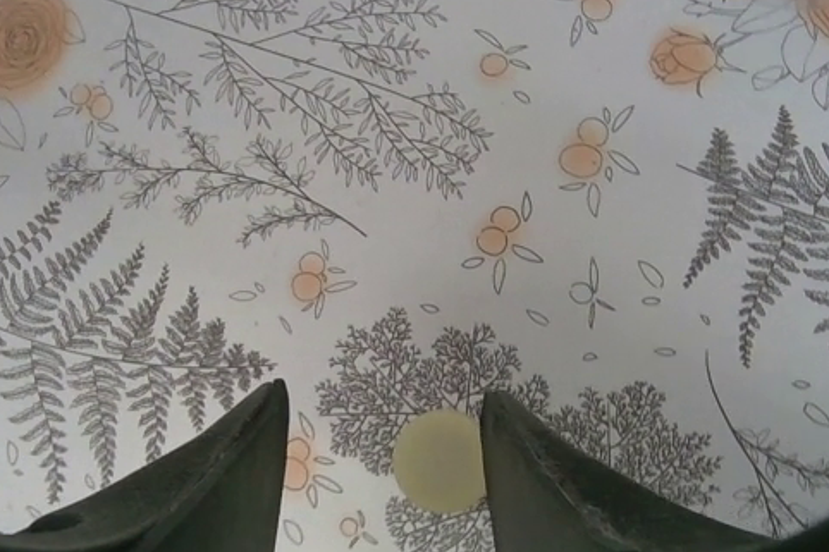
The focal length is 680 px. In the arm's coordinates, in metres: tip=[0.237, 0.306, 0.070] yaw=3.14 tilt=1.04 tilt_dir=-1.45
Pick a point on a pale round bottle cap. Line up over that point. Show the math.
Pale round bottle cap: pixel (435, 454)
Going straight down, the gripper lands at: (428, 409)
Error right in the image ≈ 0.002 m
Error up in the image ≈ -0.014 m
Image right, in the arm's axes = (cos(yaw), sin(yaw)) = (cos(3.14), sin(3.14)) = (-1.000, 0.002)
Image up, in the arm's axes = (-sin(yaw), cos(yaw)) = (-0.002, -1.000)
Move = error right * image right + error up * image up = 0.002 * (-1.000, 0.002) + (-0.014) * (-0.002, -1.000) = (-0.002, 0.014) m
Goal = tip + move = (0.237, 0.306) + (-0.002, 0.014) = (0.235, 0.320) m
Length of the move = sqrt((-0.002)^2 + 0.014^2) = 0.014 m
Already lined up (within 0.02 m)? 0.014 < 0.02, so yes
